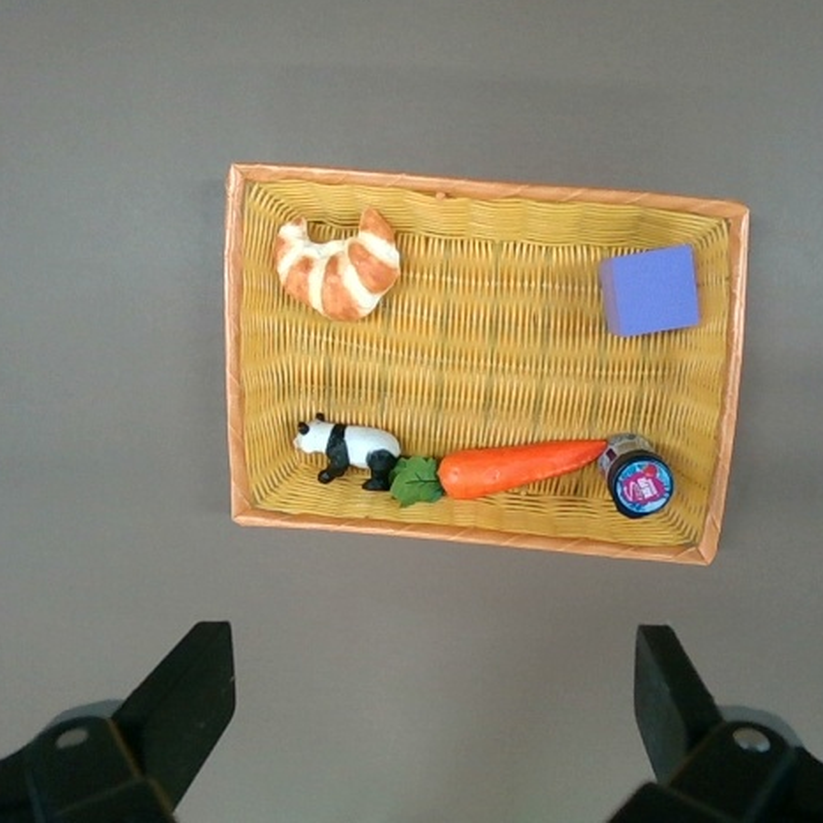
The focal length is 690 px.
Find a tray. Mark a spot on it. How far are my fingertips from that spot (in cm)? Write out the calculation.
Where the fingertips would meet: pixel (434, 665), depth ≈ 16.4 cm
Tray: pixel (710, 507), depth ≈ 53.7 cm
Forward = object depth - fingertip depth = 53.7 - 16.4 = 37.3 cm
Right of the fingertips ≈ 19.4 cm
Down from the fingertips ≈ 1.7 cm
Distance = sqrt(forward^2 + right^2 + down^2) = sqrt(37.3^2 + 19.4^2 + 1.7^2) = 42.1 cm
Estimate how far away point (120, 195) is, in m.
0.58
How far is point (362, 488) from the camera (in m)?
0.58
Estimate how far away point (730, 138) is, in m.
0.56
